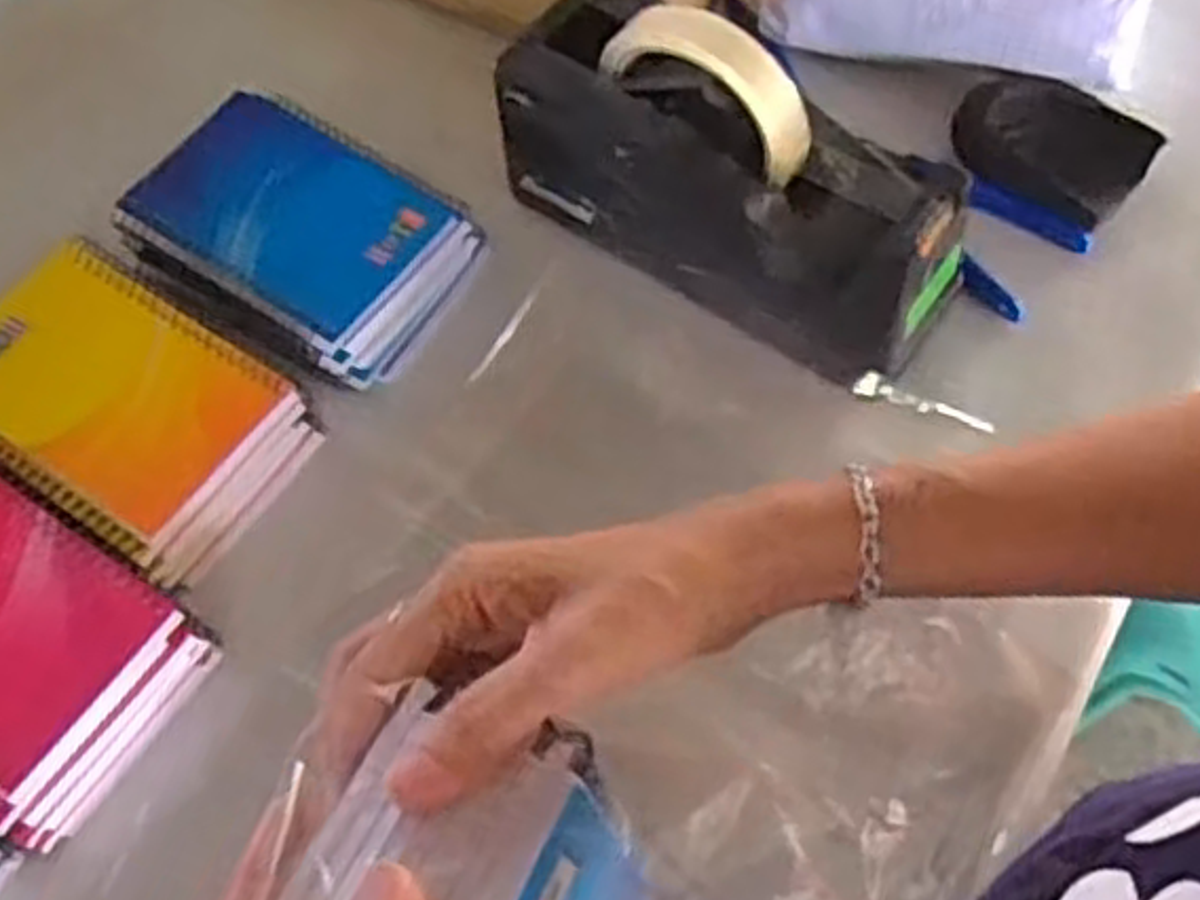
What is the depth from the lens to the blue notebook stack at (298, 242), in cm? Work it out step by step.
Opposite edges: (176, 146), (430, 321)
Physical span across the line of sight ≈ 13.9 cm
Span in pixels = √((430 − 176)² + (321 − 146)²) = 308 px
Focal length ≈ 1340 px
Depth = focal length × physical span / span in pixels = 1340 × 13.9 / 308 = 60.5 cm
